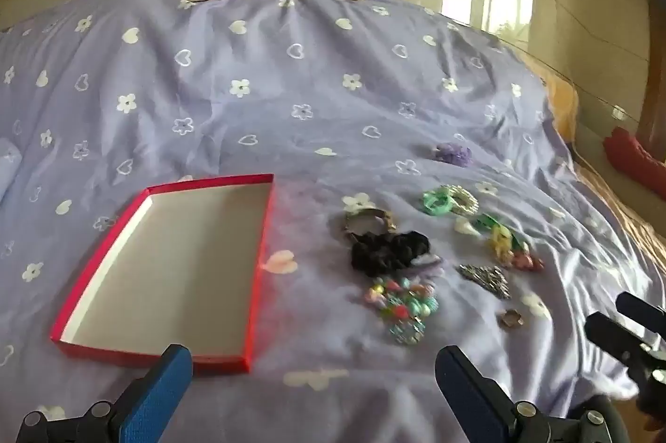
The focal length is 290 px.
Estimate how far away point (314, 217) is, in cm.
36.0
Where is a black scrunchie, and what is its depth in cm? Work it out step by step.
Location: (375, 254)
Endpoints: (351, 255), (426, 253)
Size in pixels = √((426 - 351)² + (255 - 253)²) = 75 px
Actual size ≈ 7.8 cm
Depth = focal length · actual size / size in pixels = 290 · 7.8 / 75 = 30.2 cm
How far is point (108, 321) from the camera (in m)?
0.243
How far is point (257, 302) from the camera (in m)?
0.248
